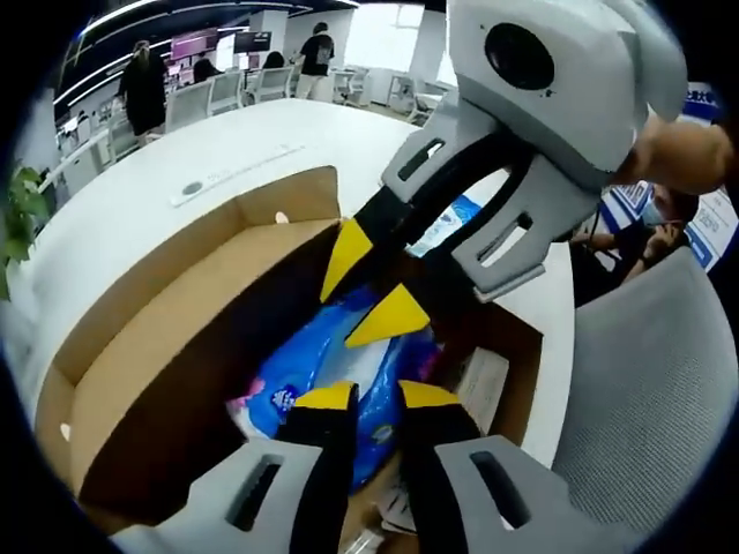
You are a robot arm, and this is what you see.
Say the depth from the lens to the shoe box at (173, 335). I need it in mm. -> Depth: 92 mm.
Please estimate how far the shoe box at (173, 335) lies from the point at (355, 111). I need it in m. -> It's about 0.884 m.
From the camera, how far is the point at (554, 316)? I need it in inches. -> The point at (554, 316) sits about 10.0 in away.
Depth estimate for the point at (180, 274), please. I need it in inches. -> Its depth is about 7.2 in.
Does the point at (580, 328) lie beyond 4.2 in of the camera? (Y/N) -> Y.
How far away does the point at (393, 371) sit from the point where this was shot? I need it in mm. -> Its depth is about 120 mm.
